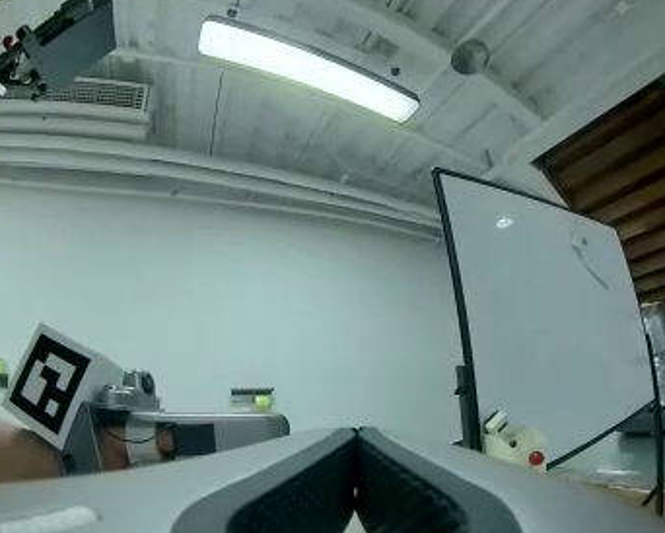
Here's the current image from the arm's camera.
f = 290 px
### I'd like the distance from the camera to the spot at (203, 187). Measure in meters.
2.322 meters

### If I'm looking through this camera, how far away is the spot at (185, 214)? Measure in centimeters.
227.4 centimeters

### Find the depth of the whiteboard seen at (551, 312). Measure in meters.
0.763 meters

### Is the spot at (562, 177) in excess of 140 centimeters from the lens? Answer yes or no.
Yes

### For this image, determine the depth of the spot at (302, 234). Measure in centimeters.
261.9 centimeters

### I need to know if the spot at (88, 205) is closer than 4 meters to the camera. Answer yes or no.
Yes

